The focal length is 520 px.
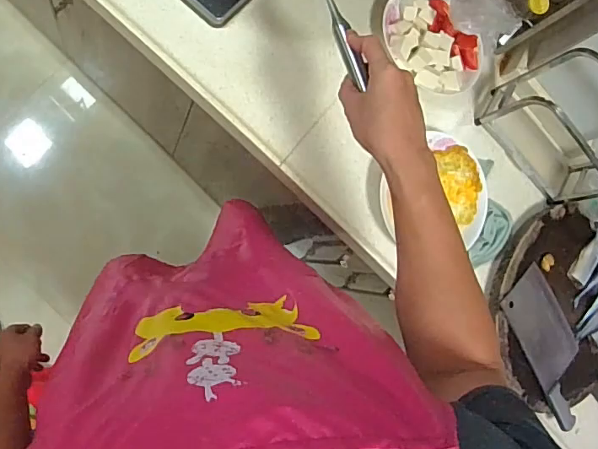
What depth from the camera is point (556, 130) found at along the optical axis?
905mm

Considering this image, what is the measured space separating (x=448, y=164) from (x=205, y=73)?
0.39m

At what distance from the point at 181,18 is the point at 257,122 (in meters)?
0.19

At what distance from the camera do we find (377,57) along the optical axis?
1.564ft

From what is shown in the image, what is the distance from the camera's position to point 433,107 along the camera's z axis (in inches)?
32.72

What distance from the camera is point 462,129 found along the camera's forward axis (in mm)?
838

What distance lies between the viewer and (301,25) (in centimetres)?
74.2

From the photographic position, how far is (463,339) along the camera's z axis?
45.4 centimetres

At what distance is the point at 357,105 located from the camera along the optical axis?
49.3 cm

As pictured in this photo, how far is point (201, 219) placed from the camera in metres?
1.47

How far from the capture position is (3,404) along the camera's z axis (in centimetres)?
53.6

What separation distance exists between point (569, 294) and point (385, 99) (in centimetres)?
60.2

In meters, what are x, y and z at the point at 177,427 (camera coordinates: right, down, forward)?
(-0.061, 0.114, 0.267)

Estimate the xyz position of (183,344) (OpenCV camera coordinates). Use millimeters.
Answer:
(-83, 92, 377)

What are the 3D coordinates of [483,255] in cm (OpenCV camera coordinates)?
(29.5, 5.7, 79.4)

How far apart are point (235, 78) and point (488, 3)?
440 millimetres
